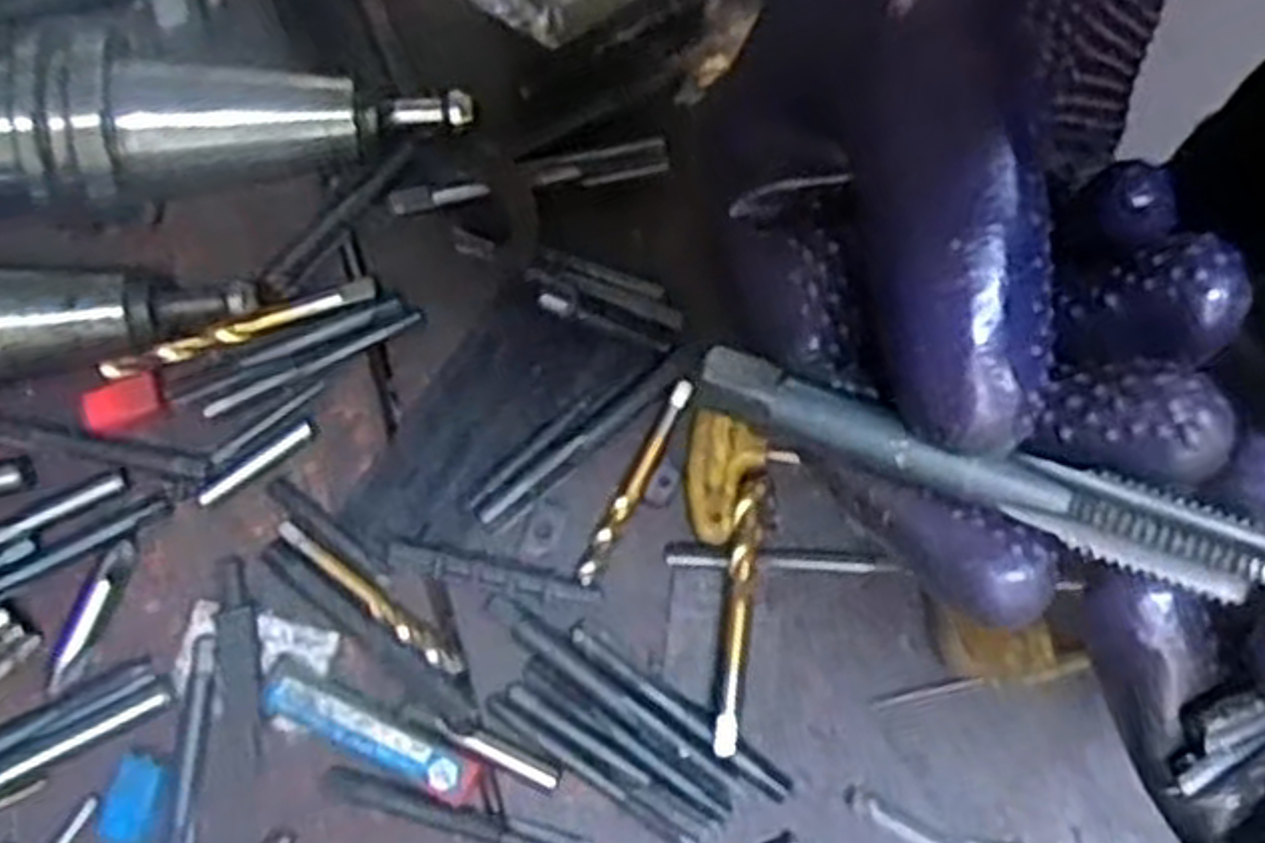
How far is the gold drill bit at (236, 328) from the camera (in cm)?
42.1
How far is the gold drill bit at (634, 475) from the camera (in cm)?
41.8
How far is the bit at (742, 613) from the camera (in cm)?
40.0
